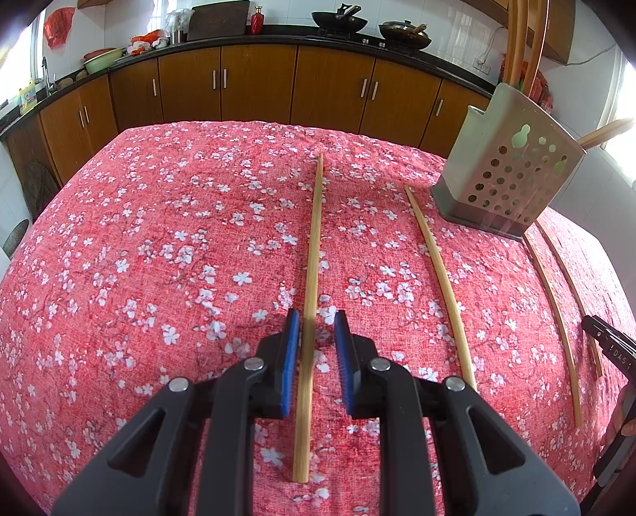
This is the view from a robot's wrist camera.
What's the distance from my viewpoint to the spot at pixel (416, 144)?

The depth is 126.0 cm.

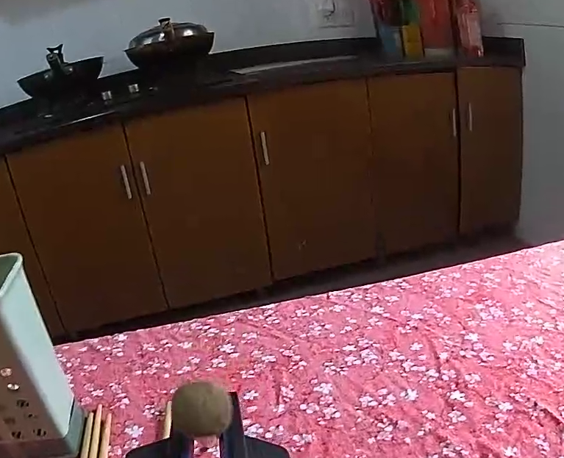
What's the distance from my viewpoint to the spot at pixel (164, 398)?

The depth is 32.8 cm.

